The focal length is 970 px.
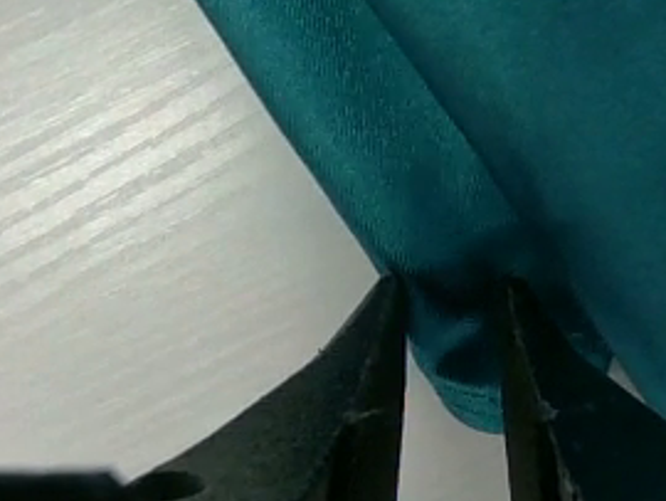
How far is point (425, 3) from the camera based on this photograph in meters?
0.135

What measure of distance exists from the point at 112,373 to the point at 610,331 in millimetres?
82

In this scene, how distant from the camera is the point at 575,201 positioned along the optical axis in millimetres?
146

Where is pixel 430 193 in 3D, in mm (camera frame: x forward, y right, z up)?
(146, 15, 9)

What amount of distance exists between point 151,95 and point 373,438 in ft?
0.244

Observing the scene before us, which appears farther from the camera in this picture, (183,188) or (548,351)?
(183,188)

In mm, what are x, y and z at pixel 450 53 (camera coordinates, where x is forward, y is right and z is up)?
(139, 17, 29)

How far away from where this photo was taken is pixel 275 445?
0.290 ft

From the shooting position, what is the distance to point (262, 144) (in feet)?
0.493

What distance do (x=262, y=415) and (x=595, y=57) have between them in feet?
0.252

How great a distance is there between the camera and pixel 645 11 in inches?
5.39

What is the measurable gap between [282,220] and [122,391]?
0.041 metres

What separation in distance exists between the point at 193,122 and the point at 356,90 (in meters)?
0.026

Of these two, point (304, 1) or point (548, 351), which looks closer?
point (548, 351)

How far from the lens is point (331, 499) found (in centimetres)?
7.4

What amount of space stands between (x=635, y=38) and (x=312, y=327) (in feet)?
0.229

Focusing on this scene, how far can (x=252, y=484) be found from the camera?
0.078 meters

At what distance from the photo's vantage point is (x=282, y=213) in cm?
15.5

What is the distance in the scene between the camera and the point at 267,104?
0.469 ft

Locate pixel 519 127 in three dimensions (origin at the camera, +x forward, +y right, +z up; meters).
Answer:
(0.142, 0.028, 0.019)

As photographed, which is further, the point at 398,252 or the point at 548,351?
the point at 398,252
